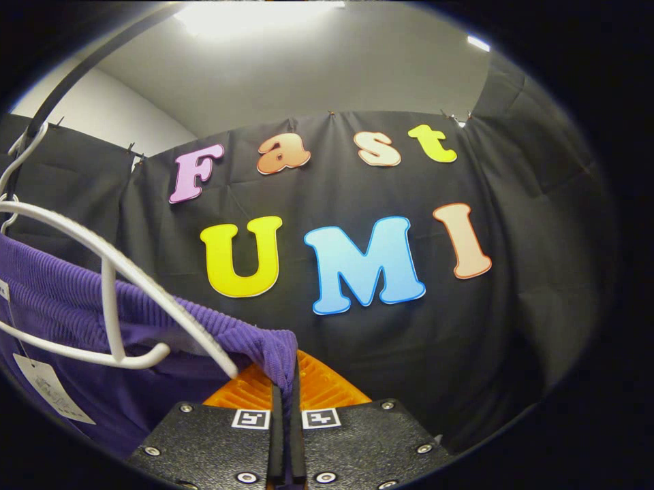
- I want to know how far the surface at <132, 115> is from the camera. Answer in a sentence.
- The distance from the camera to the surface at <132, 115> is 916 millimeters.
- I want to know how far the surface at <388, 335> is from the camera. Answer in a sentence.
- The distance from the camera to the surface at <388, 335> is 605 millimeters.
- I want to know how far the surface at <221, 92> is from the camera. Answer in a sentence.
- The distance from the camera to the surface at <221, 92> is 1441 millimeters.
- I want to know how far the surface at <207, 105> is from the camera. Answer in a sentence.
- The distance from the camera to the surface at <207, 105> is 1564 millimeters.
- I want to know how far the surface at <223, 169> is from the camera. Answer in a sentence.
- The distance from the camera to the surface at <223, 169> is 843 millimeters.
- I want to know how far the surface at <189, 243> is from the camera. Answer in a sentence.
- The distance from the camera to the surface at <189, 243> is 746 millimeters.
